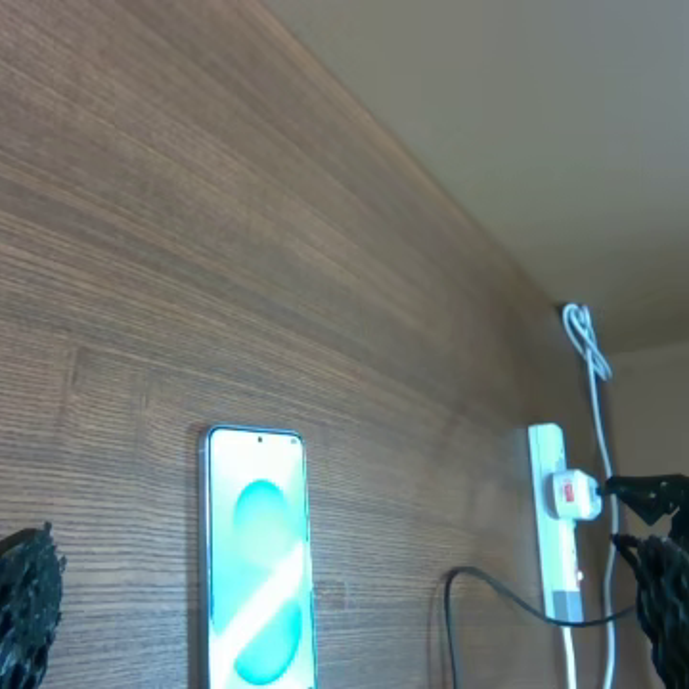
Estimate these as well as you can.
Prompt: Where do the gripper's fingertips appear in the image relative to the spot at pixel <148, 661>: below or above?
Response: above

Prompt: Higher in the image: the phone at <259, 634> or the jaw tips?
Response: the jaw tips

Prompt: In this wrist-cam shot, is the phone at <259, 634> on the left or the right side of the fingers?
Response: left

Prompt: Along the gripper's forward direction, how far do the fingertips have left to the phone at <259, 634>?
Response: 13.0 cm

